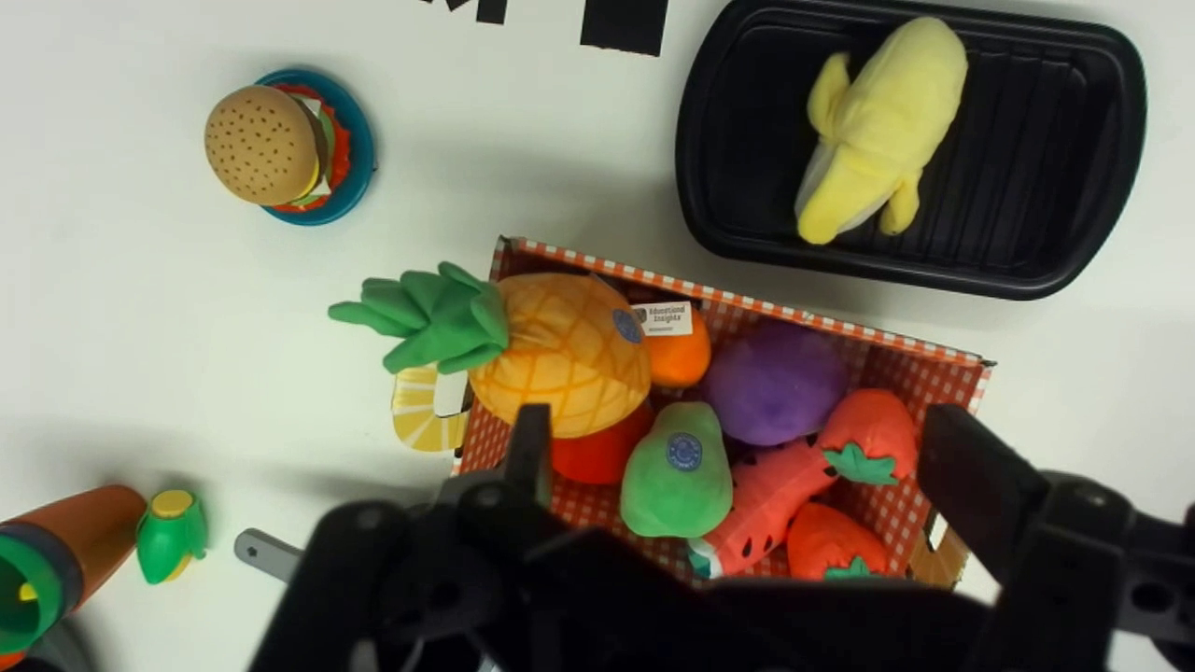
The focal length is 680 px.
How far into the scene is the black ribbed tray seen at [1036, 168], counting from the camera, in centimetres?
41.3 centimetres.

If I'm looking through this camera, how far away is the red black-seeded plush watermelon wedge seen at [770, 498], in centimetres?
Depth: 41.0 centimetres.

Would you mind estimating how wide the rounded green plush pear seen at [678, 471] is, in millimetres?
Approximately 58 millimetres.

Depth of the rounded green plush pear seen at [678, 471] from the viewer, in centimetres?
The depth is 36.9 centimetres.

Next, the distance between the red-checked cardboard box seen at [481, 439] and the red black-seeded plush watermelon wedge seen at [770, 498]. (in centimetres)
~17.7 centimetres

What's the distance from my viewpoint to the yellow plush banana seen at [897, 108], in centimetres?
Its depth is about 36.1 centimetres.

